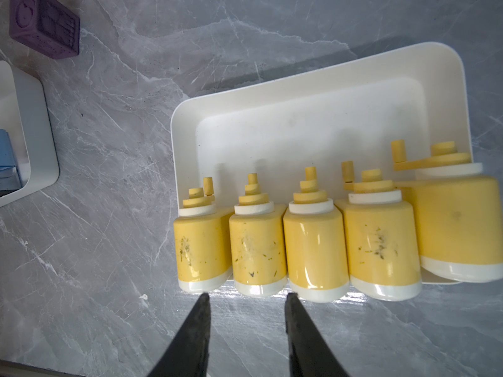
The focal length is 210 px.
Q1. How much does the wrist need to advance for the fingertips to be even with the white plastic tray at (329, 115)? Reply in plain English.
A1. The forward distance from the fingertips along the gripper's axis to the white plastic tray at (329, 115) is 0.176 m.

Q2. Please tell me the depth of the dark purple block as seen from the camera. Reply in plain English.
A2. The dark purple block sits 0.290 m from the camera.

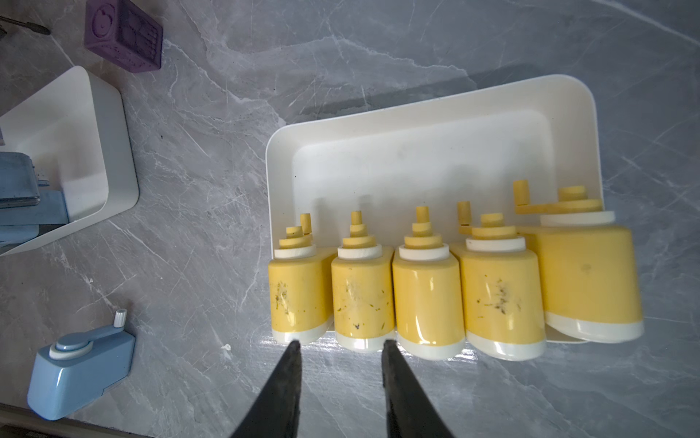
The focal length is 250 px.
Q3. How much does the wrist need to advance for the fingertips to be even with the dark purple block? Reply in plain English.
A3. The forward distance from the fingertips along the gripper's axis to the dark purple block is 0.292 m.

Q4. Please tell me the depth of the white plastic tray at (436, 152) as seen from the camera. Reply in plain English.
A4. The white plastic tray at (436, 152) sits 0.242 m from the camera.

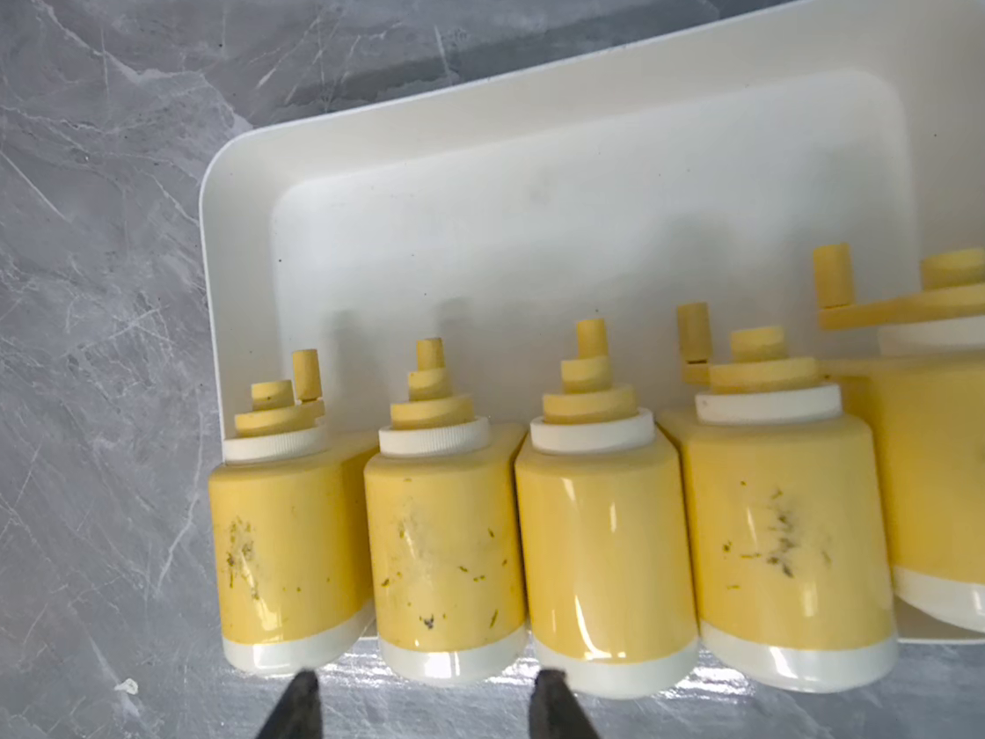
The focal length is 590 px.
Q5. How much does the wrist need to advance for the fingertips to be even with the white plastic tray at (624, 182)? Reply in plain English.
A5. The forward distance from the fingertips along the gripper's axis to the white plastic tray at (624, 182) is 0.178 m.

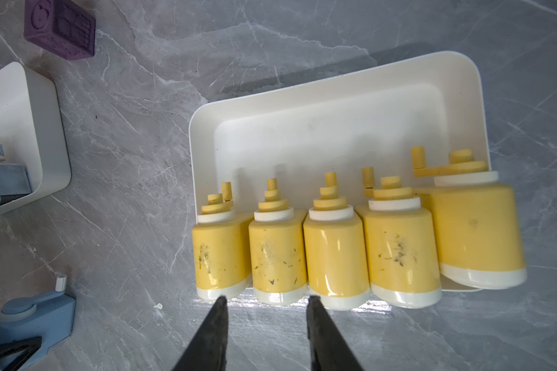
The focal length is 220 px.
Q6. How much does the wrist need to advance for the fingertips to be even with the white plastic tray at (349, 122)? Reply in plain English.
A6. The forward distance from the fingertips along the gripper's axis to the white plastic tray at (349, 122) is 0.182 m.

